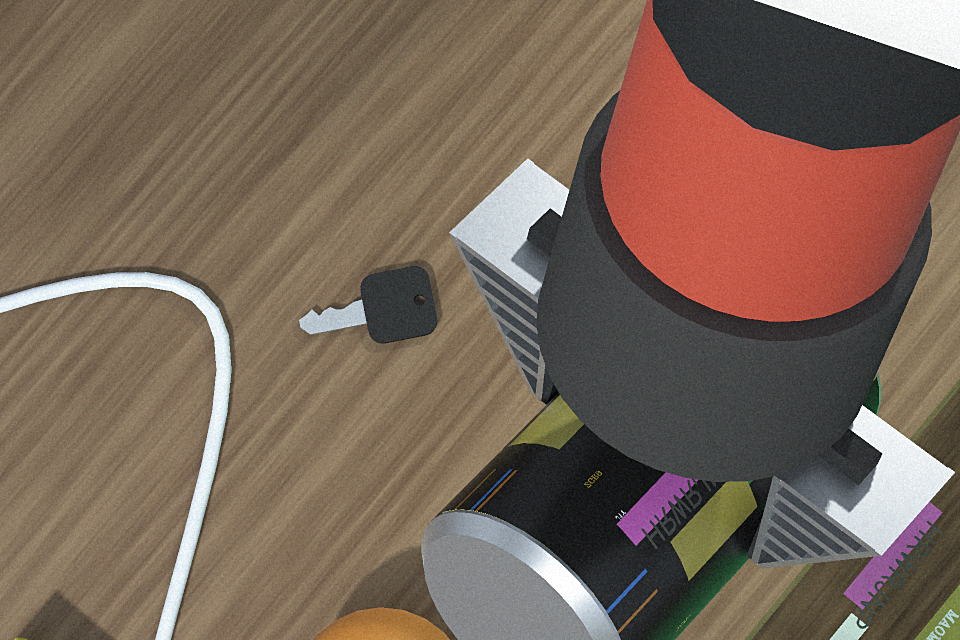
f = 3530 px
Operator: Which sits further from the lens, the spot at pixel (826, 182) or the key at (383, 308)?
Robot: the key at (383, 308)
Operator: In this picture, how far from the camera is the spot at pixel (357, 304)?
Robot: about 1.23 m
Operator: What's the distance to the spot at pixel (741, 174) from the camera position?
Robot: about 0.76 m
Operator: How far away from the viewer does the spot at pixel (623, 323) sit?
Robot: about 0.81 m
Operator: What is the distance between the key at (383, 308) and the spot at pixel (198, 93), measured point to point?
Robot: about 0.10 m
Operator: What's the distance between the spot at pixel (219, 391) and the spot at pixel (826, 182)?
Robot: about 0.50 m
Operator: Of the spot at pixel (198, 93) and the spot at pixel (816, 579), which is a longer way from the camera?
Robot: the spot at pixel (816, 579)
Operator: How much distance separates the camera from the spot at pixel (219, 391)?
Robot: about 1.23 m
